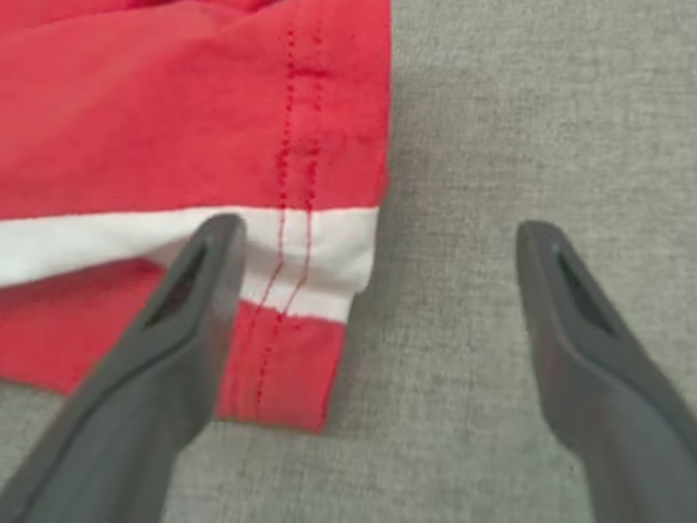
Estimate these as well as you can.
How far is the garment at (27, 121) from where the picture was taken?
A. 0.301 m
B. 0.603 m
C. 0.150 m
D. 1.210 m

C

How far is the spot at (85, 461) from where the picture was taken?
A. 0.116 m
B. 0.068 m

B

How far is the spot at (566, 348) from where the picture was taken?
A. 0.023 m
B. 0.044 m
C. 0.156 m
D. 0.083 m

D

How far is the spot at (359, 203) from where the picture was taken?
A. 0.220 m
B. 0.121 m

B

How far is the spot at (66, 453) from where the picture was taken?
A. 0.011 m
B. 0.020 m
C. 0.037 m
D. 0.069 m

D

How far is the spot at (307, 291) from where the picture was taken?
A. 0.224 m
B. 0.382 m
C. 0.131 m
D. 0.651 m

C

